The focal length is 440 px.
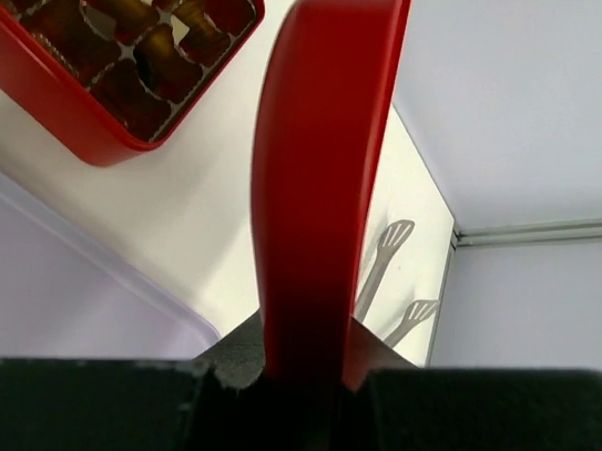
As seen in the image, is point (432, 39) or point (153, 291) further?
point (432, 39)

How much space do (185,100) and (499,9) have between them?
42.7cm

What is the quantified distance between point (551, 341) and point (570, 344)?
0.086ft

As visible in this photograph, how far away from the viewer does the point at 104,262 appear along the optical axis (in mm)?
285

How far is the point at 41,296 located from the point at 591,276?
764 millimetres

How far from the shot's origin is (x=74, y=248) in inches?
10.66

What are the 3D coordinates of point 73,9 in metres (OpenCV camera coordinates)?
(-0.134, -0.128, 0.260)

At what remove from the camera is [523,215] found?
2.557ft

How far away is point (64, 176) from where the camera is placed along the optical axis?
0.272 meters

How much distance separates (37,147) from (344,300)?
0.266 metres

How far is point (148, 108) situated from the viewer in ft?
0.936

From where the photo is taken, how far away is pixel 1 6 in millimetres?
207

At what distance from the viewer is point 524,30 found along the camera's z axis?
0.523 meters

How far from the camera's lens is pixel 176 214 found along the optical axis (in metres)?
0.333

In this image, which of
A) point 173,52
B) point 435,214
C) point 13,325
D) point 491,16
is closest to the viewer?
point 13,325

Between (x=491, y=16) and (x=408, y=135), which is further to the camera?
(x=408, y=135)

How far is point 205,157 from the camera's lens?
35.9 centimetres

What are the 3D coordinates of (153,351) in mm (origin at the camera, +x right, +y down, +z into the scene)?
(-104, 89, 304)

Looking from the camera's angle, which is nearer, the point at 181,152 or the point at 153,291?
the point at 153,291

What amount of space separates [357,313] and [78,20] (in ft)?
1.252

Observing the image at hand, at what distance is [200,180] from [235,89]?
0.322 feet

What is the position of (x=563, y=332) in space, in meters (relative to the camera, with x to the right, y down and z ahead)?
(0.411, 0.168, 0.661)

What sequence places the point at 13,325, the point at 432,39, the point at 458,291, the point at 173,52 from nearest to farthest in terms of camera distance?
the point at 13,325 < the point at 173,52 < the point at 432,39 < the point at 458,291
